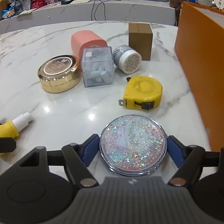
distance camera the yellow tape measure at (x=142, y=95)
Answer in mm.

~193 mm

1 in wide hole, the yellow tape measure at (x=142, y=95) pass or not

No

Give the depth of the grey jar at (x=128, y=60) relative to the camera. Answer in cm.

~23.1 cm

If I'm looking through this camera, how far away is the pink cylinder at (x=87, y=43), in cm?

~22.4 cm

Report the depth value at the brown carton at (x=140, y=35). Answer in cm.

~24.8 cm

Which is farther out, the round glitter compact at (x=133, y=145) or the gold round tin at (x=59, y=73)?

The gold round tin

